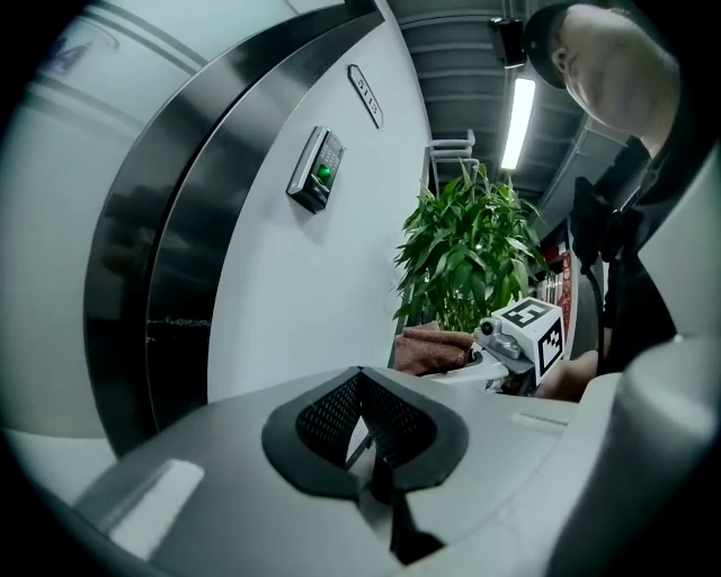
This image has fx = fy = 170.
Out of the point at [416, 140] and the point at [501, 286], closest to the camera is the point at [501, 286].
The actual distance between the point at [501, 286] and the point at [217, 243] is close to 0.691 meters.
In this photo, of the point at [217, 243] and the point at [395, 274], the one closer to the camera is the point at [217, 243].
